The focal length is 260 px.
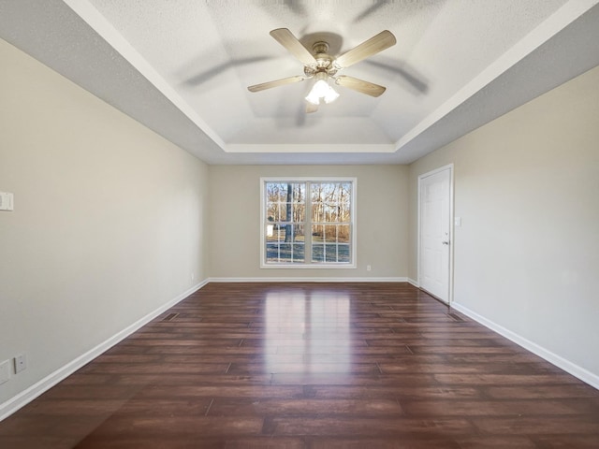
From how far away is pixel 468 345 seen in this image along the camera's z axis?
257 cm

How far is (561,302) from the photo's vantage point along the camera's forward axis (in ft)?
7.20

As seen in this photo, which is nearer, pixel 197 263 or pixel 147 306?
pixel 147 306

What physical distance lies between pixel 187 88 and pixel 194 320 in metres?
2.63

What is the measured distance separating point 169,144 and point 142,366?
2.76 meters

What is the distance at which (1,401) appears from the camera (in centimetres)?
160

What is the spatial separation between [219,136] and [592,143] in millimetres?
3945

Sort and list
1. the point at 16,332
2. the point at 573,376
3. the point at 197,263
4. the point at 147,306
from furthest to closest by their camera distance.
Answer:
the point at 197,263 > the point at 147,306 > the point at 573,376 > the point at 16,332

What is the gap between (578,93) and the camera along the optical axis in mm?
2055

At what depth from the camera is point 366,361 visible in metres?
2.26

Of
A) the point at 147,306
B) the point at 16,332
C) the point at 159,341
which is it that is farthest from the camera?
the point at 147,306

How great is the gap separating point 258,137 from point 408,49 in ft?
7.92

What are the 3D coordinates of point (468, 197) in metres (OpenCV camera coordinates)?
(2.20, -0.35, 3.40)

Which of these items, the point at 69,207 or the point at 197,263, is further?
the point at 197,263

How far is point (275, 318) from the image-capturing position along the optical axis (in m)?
3.25

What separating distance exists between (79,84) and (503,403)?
13.1 feet

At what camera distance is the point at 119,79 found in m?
2.11

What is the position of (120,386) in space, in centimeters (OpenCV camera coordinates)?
(-133, 120, 193)

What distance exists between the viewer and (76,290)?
214 cm

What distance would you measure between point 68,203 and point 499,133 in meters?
4.18

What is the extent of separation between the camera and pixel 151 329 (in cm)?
292

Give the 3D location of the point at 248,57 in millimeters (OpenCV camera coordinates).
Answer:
(-481, -1576, 2463)
